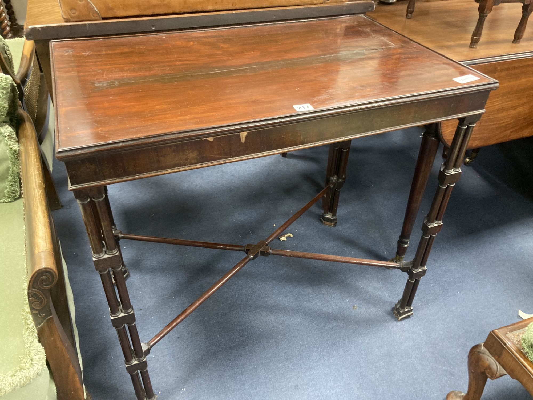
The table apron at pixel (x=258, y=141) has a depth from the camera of 43 inches.
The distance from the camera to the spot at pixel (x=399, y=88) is 46 inches.
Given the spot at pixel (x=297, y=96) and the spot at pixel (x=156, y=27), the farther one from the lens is the spot at pixel (x=156, y=27).
